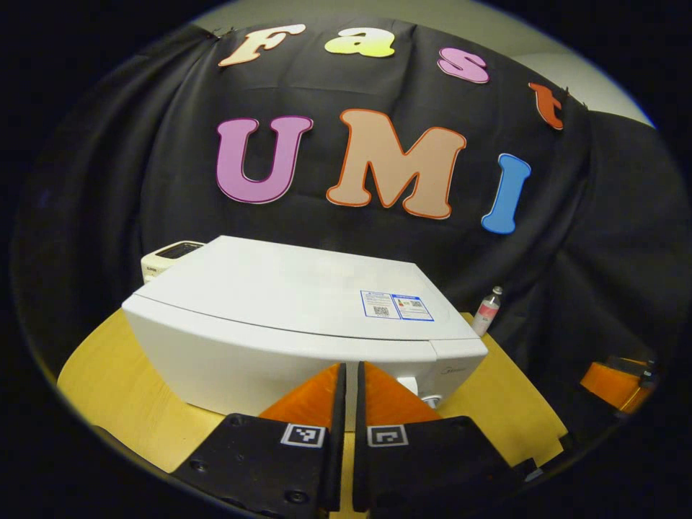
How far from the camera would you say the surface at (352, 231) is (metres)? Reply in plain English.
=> From the lens, the surface at (352, 231) is about 0.628 m away.
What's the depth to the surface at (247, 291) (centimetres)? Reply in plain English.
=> Relative to the camera, the surface at (247, 291) sits at a depth of 23.1 cm.
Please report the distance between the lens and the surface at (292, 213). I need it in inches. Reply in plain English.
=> Relative to the camera, the surface at (292, 213) sits at a depth of 24.4 in.
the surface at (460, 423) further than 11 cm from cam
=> No.
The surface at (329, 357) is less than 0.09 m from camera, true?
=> No.
